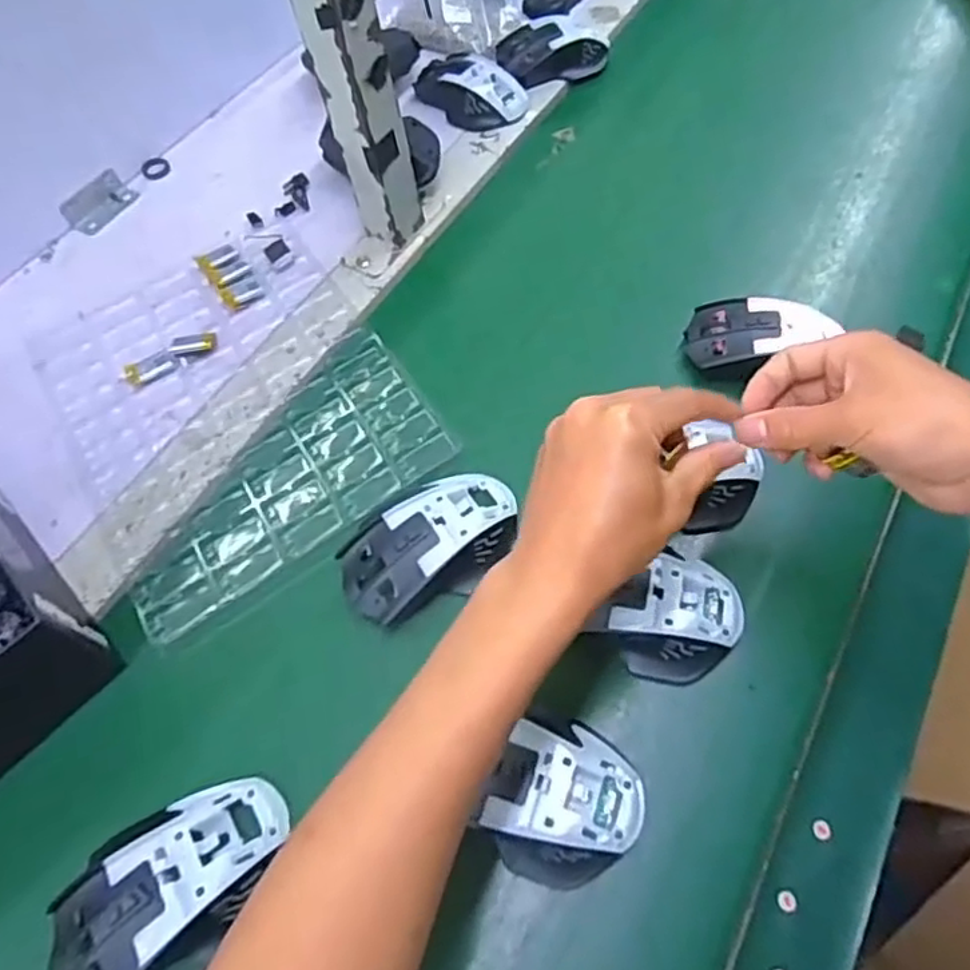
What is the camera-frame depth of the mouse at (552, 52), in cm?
76.3
